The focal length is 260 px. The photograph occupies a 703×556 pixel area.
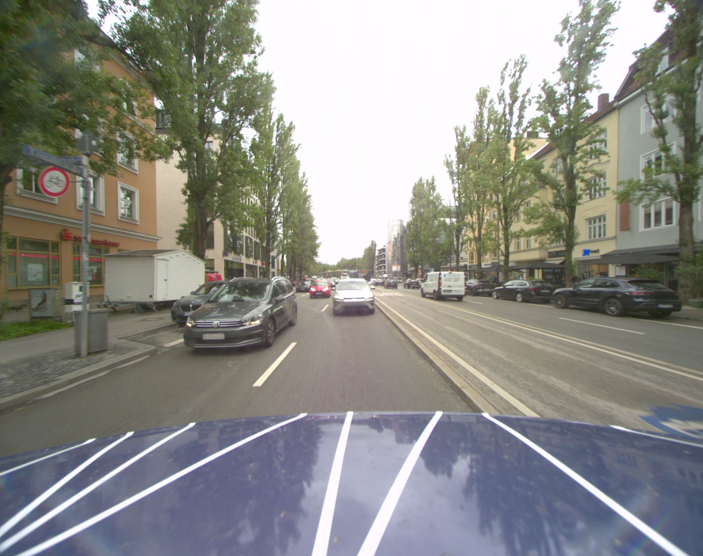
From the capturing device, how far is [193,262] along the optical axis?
14.9 meters

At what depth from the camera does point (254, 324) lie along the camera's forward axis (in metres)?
5.72

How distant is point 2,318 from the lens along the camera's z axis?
291 inches

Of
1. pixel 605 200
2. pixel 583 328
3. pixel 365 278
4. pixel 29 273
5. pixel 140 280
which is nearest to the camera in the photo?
pixel 583 328

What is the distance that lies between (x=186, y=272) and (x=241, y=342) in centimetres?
1139

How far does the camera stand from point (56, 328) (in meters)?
8.22

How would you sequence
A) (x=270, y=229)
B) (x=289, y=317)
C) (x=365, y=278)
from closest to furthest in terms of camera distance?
1. (x=289, y=317)
2. (x=270, y=229)
3. (x=365, y=278)

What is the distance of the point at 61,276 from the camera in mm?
14384

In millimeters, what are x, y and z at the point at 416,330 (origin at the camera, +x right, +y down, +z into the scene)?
(1885, 1527, 7591)

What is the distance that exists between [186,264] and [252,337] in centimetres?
1143

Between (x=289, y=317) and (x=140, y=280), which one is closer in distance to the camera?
(x=289, y=317)

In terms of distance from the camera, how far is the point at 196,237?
54.4 feet

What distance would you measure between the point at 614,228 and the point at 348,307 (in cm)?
2595

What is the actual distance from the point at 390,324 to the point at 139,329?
8.52 meters

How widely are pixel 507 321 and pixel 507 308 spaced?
497cm

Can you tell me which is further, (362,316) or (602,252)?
(602,252)

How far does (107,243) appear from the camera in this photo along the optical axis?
669 inches

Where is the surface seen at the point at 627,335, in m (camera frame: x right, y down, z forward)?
(7.91, 1.65, 7.56)

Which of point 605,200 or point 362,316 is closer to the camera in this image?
point 362,316

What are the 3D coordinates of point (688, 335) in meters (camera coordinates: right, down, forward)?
(9.91, 1.71, 7.77)

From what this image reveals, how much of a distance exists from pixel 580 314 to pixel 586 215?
62.2 ft

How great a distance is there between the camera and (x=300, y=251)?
4708cm

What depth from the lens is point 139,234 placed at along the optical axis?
63.5 ft
